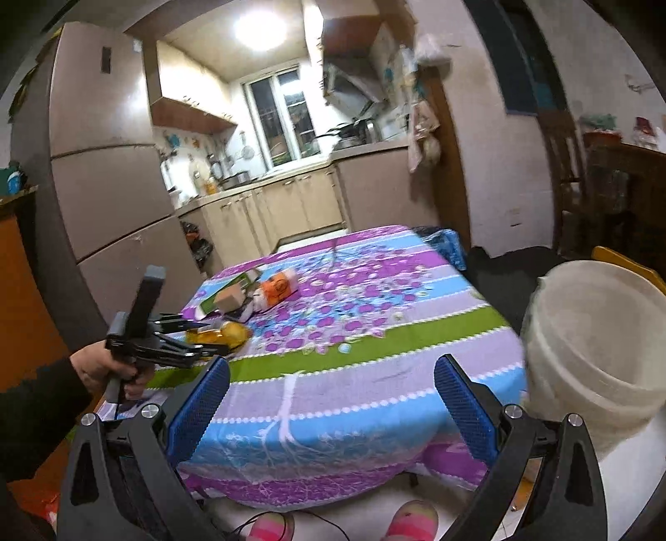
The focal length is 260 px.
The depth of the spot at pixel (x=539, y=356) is 18.1 centimetres.
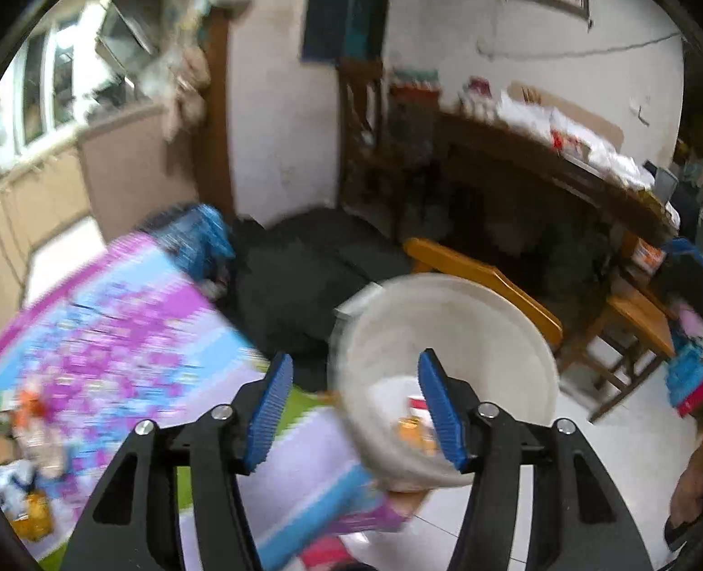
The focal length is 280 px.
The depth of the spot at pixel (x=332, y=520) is 16.2 centimetres.
